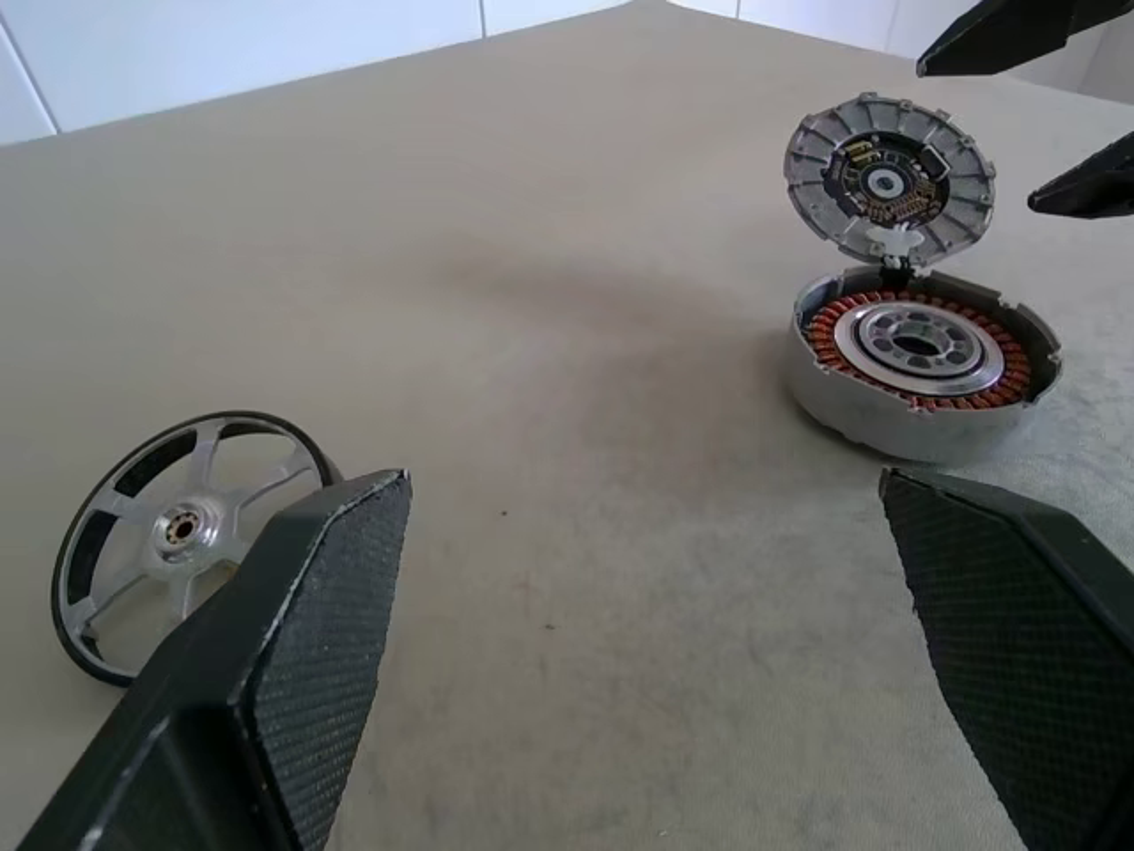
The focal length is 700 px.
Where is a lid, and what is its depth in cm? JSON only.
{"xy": [888, 178], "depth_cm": 29.4}
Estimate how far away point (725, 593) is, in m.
0.211
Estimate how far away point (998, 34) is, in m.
0.231
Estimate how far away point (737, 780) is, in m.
0.171
